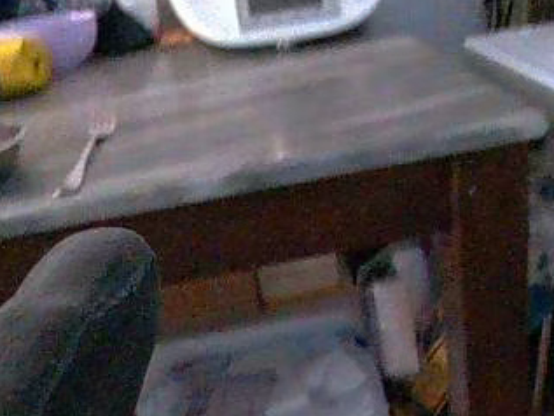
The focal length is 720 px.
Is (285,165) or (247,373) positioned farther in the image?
(247,373)

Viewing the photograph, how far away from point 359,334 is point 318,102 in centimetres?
50.7

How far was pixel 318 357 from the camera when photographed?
984 mm

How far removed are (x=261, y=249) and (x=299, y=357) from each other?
0.499 meters

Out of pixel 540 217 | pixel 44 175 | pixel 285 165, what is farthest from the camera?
pixel 540 217

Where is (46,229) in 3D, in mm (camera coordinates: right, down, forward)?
(-153, 15, 487)

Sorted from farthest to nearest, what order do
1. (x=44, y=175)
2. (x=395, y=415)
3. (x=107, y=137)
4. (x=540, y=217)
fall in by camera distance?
(x=395, y=415) > (x=540, y=217) > (x=107, y=137) > (x=44, y=175)

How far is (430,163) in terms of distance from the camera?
19.83 inches

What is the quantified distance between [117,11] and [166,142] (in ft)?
1.553

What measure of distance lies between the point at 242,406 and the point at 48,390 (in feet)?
2.923

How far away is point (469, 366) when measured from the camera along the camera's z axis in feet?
1.954

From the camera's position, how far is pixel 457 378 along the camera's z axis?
25.04 inches

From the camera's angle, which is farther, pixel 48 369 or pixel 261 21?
pixel 261 21

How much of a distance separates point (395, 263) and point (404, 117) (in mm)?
571

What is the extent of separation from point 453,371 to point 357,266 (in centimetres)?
45.8

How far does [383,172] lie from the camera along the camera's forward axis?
0.504 meters

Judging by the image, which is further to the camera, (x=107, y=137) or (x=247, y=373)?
(x=247, y=373)

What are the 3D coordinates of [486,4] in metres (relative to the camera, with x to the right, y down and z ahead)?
(0.312, -0.303, 1.039)

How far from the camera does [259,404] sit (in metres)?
0.921

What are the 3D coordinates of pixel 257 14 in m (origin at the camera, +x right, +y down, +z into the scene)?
(-0.021, -0.220, 0.820)

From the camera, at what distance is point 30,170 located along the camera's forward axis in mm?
558

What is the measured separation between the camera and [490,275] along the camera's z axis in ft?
1.823

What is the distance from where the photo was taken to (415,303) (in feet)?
3.339
